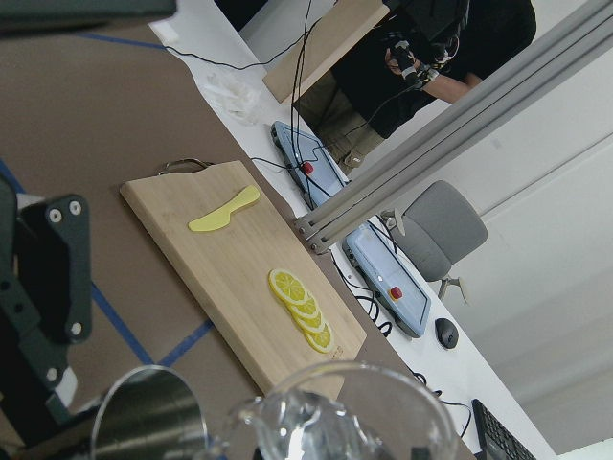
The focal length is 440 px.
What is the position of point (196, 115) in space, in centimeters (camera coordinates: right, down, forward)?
(-17.2, -17.5, 68.7)

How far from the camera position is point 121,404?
0.15m

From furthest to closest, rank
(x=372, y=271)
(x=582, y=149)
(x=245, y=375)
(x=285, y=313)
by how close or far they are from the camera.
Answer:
1. (x=582, y=149)
2. (x=372, y=271)
3. (x=285, y=313)
4. (x=245, y=375)

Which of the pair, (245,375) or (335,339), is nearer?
(245,375)

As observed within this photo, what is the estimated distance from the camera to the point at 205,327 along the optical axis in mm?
453

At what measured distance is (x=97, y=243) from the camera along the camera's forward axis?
1.350 feet

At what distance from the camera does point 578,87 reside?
2131 millimetres

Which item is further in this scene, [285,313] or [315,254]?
[315,254]

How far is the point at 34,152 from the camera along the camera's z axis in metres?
0.41

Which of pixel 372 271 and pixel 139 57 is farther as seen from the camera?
pixel 372 271

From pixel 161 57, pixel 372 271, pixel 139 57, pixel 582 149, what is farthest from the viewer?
pixel 582 149

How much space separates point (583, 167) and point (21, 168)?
2.47 m

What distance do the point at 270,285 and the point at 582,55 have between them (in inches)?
18.33

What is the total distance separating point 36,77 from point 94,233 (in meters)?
0.20

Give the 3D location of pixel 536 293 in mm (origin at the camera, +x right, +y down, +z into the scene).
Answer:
(1283, 365, 2479)

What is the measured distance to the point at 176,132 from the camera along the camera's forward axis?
0.62 meters

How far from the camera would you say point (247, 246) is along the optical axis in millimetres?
557

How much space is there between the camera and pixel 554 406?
2212 mm

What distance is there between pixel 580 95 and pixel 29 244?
2516mm

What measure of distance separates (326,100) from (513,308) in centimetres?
172.5

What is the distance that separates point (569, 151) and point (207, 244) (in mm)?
2276

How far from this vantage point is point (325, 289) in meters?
0.64

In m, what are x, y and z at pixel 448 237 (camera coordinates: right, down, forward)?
(0.700, 0.043, 2.198)
